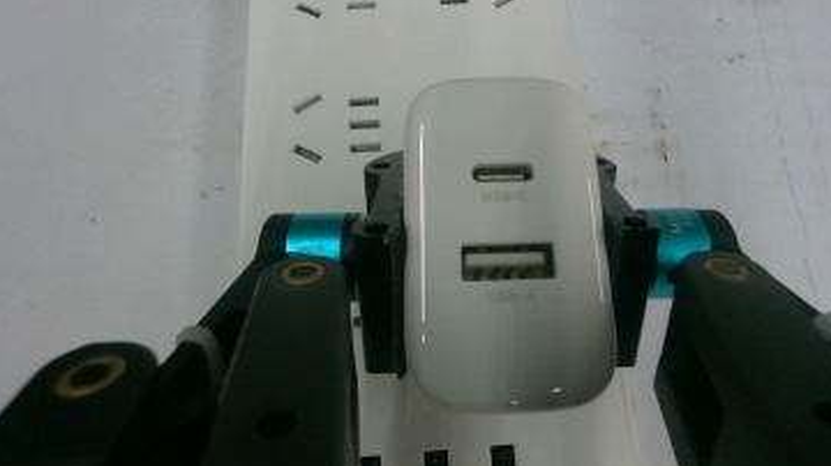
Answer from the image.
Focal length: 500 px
Give me the width of the white charger, please. (in centimeters)
Around 3.3 centimetres
Compute the real length of the white charger. (in centimeters)
Around 5.9 centimetres
Which one is more distant from the lens: the white plastic power strip at (382, 19) or the white charger?
The white plastic power strip
